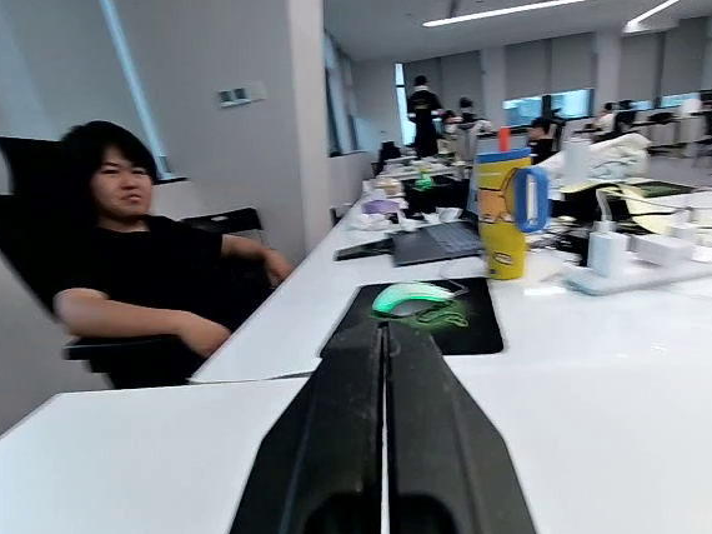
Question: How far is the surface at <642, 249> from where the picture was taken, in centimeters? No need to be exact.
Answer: roughly 55 cm

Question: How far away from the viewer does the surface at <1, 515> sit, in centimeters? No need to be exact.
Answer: roughly 30 cm

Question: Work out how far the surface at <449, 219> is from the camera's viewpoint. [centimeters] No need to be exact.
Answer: roughly 118 cm

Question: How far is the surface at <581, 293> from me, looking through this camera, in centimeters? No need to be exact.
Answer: roughly 55 cm

